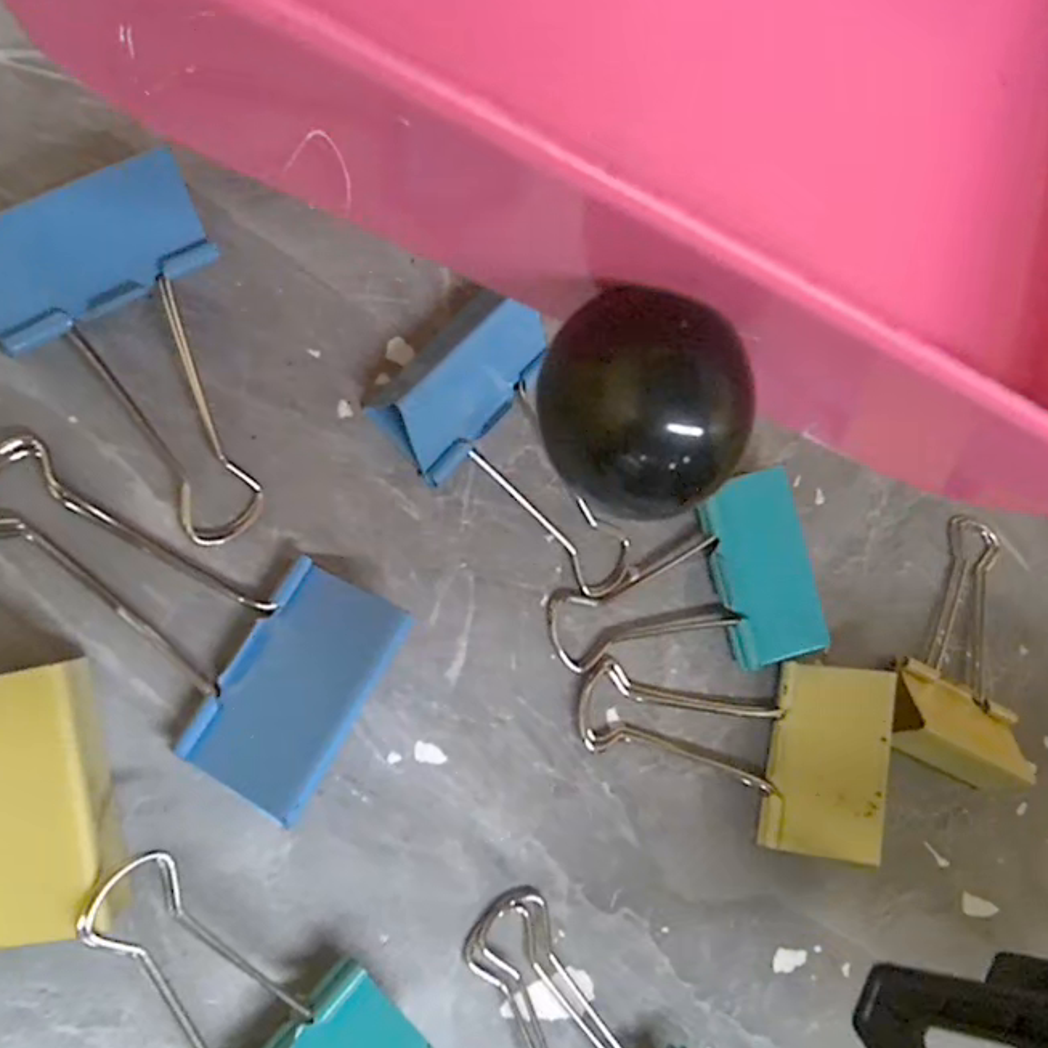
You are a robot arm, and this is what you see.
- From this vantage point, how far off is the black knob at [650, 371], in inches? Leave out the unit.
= 5.6
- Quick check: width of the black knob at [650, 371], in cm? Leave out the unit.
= 2.9
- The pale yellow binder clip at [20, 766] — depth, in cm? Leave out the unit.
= 21.2
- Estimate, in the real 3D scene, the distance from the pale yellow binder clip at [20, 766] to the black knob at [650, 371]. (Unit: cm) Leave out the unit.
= 15.0
